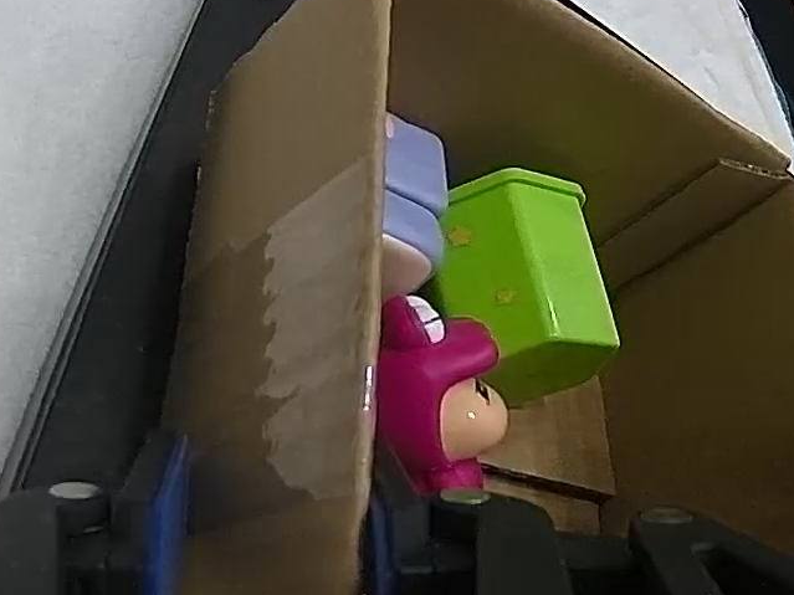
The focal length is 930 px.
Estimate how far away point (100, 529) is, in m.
0.100
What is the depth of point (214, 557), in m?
0.142
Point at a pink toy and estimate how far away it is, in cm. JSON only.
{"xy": [438, 416], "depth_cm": 20.5}
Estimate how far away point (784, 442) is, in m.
0.218
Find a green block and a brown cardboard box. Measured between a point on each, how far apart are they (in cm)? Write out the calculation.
Green block: pixel (520, 265), depth ~ 23.2 cm
Brown cardboard box: pixel (720, 405), depth ~ 24.3 cm
Gap across the image ~ 7.8 cm
Depth gap = 24.3 - 23.2 = 1.1 cm
Straight-line distance = sqrt(gap across the image**2 + depth gap**2) = sqrt(7.8**2 + 1.1**2) = 7.9 cm
